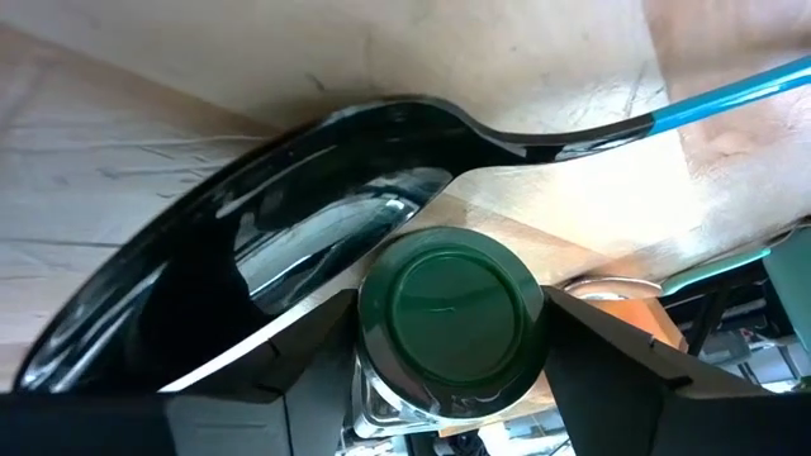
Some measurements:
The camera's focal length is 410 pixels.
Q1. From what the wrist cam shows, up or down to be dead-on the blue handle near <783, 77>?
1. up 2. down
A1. 1

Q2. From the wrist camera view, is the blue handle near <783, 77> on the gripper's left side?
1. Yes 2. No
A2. 2

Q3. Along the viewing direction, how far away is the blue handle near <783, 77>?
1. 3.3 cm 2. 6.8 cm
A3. 2

